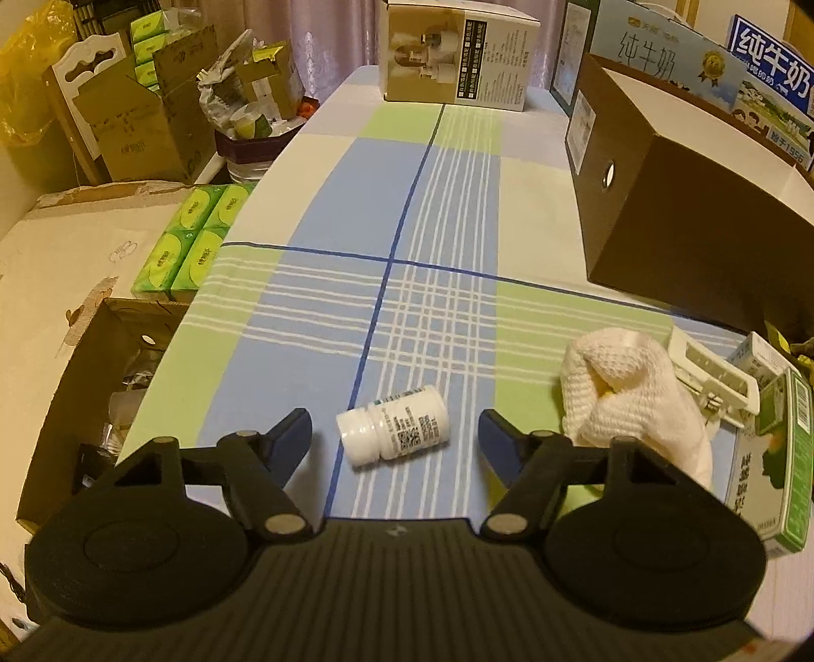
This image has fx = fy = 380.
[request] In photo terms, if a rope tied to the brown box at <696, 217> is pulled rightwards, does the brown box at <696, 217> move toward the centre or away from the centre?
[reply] away from the centre
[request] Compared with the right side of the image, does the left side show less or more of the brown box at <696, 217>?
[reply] less
